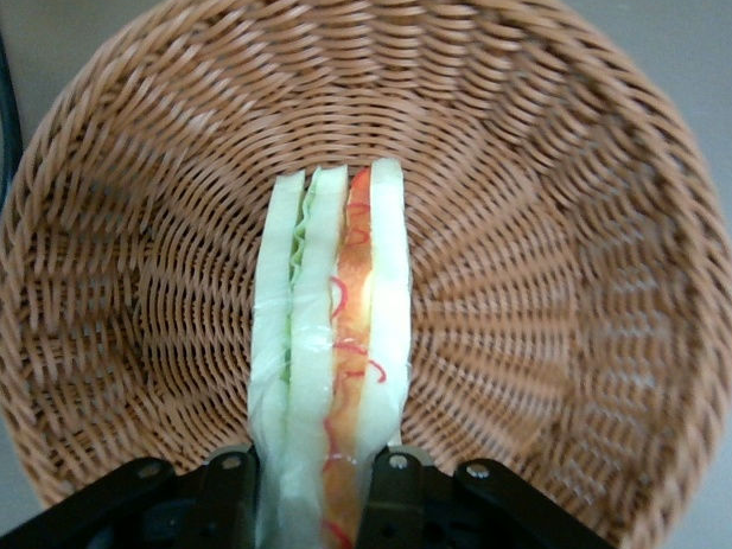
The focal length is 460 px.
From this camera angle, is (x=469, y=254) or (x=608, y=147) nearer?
(x=608, y=147)

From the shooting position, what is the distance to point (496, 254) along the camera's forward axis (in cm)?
21.2

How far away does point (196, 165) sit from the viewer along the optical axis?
22.0 centimetres

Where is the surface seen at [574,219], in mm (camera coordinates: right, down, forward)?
(94, -25, 207)

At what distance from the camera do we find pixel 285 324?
133mm

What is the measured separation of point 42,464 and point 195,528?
149mm

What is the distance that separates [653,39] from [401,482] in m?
0.23

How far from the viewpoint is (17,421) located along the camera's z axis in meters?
0.19

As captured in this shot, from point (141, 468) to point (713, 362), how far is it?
192 millimetres

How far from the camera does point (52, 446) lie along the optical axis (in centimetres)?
19.4

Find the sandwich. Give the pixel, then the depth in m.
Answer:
[331,344], 0.126 m

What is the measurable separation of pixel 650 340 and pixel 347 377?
0.451 feet

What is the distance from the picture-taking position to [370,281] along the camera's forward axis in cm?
13.9

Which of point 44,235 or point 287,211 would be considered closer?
point 287,211

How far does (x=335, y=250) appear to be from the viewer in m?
0.15

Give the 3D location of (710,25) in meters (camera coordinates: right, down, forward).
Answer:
(0.162, -0.117, 0.218)

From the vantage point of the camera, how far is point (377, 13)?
18.1cm

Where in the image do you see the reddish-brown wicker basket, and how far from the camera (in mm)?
(551, 224), 210 mm

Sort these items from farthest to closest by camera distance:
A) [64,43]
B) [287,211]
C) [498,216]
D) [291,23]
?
[64,43], [498,216], [291,23], [287,211]
